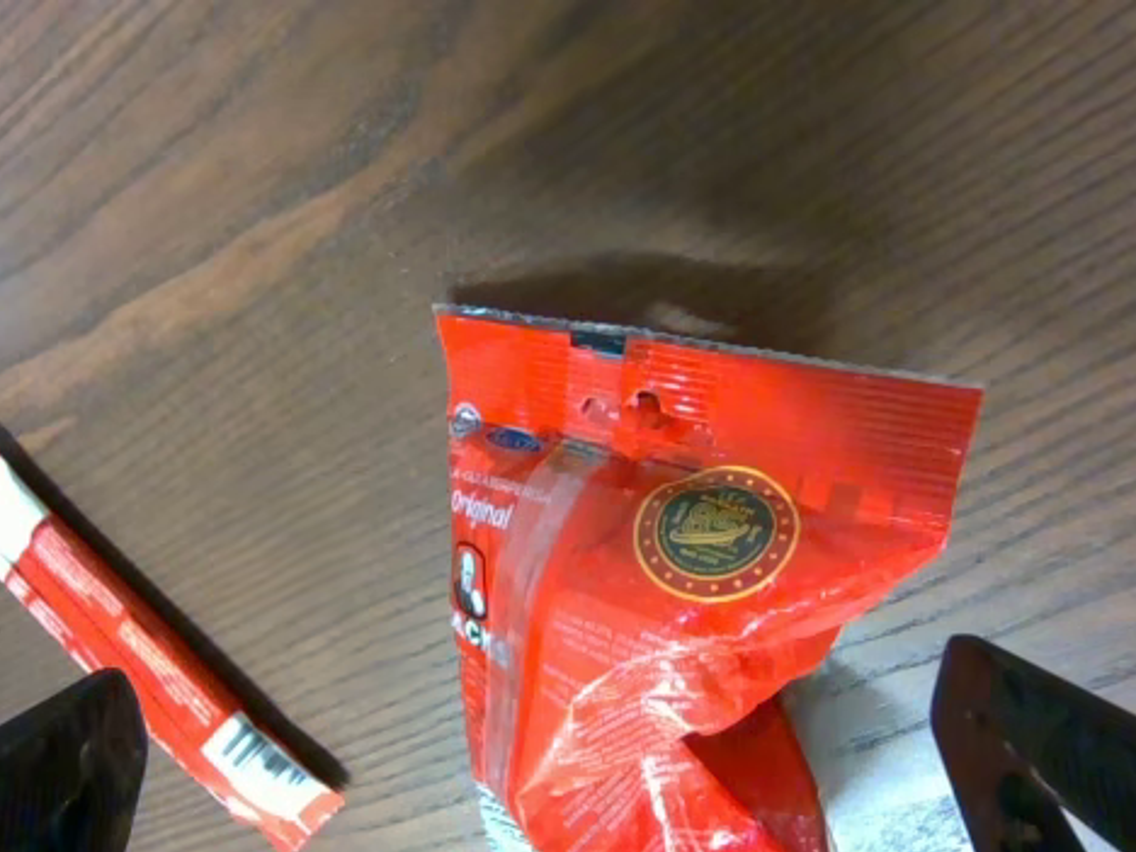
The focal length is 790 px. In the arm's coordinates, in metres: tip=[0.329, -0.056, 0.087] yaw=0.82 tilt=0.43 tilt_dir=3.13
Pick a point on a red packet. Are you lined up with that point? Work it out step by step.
Red packet: pixel (78, 598)
Spot straight below the gripper: (590, 608)
Offset right in the image ~ -0.164 m
Offset up in the image ~ -0.030 m
Image right, in the arm's axes = (cos(yaw), sin(yaw)) = (cos(0.82), sin(0.82)) = (0.682, 0.731)
Image up, in the arm's axes = (-sin(yaw), cos(yaw)) = (-0.731, 0.682)
Move = offset right * image right + offset up * image up = -0.164 * (0.682, 0.731) + (-0.030) * (-0.731, 0.682) = (-0.090, -0.140) m
Target = tip + move = (0.329, -0.056) + (-0.090, -0.140) = (0.239, -0.196) m
Length of the move = sqrt((-0.090)**2 + (-0.140)**2) = 0.166 m
Lined up (within 0.02 m)? 0.166 >= 0.02, so no
